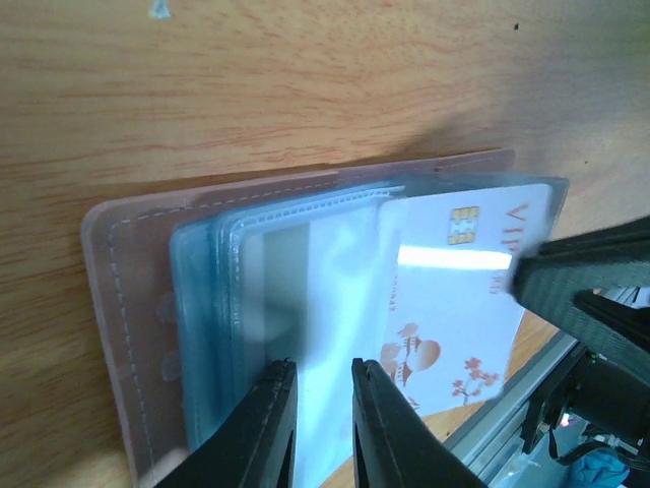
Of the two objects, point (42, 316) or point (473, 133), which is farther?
point (473, 133)

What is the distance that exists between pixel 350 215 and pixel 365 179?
17 millimetres

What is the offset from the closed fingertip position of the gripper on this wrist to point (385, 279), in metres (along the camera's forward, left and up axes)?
(0.017, -0.017, 0.023)

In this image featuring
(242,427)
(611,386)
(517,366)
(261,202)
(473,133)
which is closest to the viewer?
(242,427)

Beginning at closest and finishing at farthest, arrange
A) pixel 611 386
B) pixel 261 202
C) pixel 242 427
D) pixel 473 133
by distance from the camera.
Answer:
pixel 242 427
pixel 261 202
pixel 473 133
pixel 611 386

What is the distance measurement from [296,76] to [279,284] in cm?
4.6

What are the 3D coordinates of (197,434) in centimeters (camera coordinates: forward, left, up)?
(8.8, 2.8, -4.3)

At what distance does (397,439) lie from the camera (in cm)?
6.0

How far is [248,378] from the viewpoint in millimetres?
89

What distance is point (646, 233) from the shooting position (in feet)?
0.387

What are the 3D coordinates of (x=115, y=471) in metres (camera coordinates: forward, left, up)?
(0.087, 0.046, -0.051)

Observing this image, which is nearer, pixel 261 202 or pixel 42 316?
pixel 42 316

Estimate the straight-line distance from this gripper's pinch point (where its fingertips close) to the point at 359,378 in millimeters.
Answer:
15

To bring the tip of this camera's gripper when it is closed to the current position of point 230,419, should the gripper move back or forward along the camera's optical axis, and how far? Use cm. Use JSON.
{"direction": "back", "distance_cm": 3.0}

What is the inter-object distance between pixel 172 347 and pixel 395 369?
0.241 ft

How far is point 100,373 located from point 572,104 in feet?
0.749

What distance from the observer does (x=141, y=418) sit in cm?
8.5

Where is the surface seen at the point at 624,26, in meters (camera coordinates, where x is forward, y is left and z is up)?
(0.212, -0.162, 0.115)

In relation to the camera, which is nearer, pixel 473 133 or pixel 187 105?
pixel 187 105

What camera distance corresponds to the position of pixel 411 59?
109mm

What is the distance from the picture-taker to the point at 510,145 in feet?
0.545

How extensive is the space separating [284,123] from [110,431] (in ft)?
0.249

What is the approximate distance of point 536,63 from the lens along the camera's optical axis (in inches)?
6.26

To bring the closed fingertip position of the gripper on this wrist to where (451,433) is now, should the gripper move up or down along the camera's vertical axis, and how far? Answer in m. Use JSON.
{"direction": "down", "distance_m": 0.080}

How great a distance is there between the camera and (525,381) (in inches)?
12.76

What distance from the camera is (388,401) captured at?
7.2 cm

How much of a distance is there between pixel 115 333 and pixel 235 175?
0.039m
